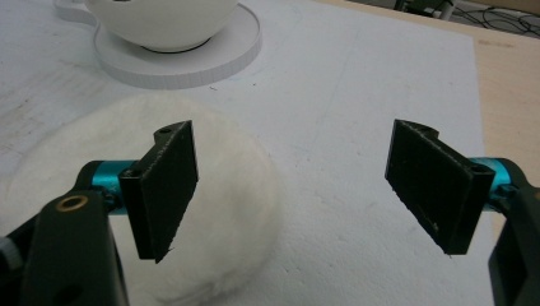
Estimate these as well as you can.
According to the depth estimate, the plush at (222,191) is 6.9 inches from the camera.
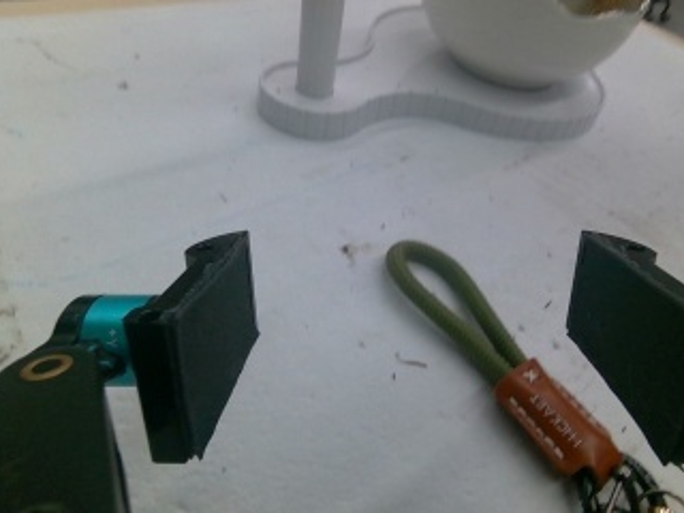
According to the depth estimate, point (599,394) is 6.2 inches from the camera.
